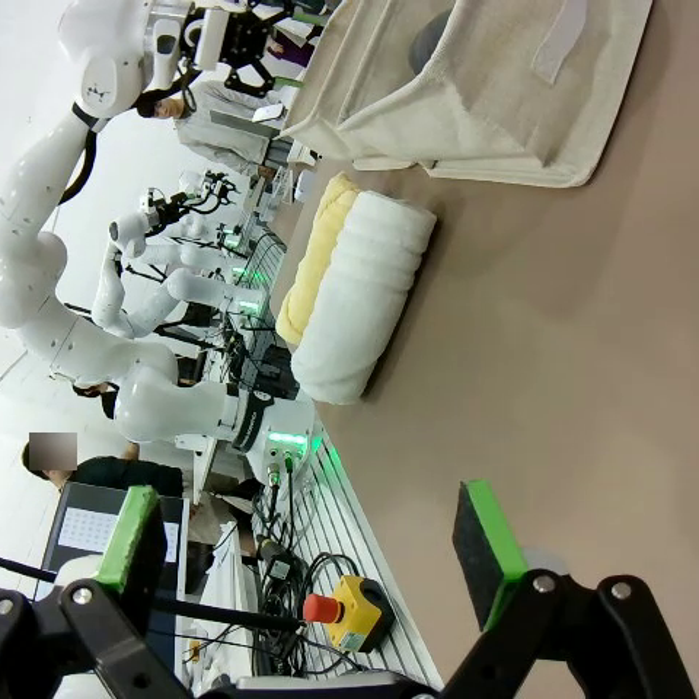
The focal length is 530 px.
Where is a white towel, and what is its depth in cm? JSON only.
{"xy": [383, 239], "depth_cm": 47.5}
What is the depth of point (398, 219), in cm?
46.9
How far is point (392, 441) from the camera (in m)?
0.462
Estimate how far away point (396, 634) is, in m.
0.593
